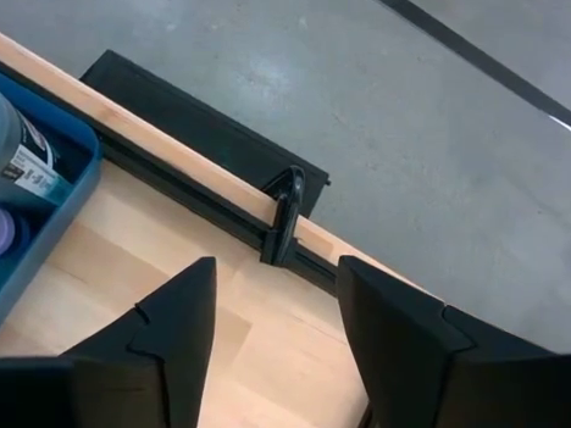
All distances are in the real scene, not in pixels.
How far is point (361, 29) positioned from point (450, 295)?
3.038 feet

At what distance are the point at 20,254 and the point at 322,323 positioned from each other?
0.229m

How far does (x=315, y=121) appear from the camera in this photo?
4.183ft

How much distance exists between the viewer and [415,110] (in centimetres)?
137.9

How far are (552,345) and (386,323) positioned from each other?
162.3 cm

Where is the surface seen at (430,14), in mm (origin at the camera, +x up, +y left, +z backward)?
(713, -512, -1453)

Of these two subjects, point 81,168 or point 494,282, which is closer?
point 81,168

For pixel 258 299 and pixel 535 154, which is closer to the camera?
pixel 258 299

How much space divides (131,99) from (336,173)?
0.760 metres

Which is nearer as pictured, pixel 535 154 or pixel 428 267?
pixel 428 267

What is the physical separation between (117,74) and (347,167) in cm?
80.5

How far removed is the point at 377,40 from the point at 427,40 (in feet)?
0.634

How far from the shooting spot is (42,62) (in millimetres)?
290

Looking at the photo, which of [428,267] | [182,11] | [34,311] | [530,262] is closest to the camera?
[34,311]

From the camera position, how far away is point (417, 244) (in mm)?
1314

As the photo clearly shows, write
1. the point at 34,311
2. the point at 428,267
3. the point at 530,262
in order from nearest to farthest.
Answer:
the point at 34,311, the point at 428,267, the point at 530,262

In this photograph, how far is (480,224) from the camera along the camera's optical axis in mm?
1383

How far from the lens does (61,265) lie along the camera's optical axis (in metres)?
0.282

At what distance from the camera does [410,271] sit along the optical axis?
129.5cm

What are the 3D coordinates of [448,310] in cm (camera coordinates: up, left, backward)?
(-1.8, -2.9, -7.6)

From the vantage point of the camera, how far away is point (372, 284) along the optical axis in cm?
8.7

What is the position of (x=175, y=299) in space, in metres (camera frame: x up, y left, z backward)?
(-0.017, 0.022, -0.077)

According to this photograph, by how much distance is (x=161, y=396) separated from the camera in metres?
0.060
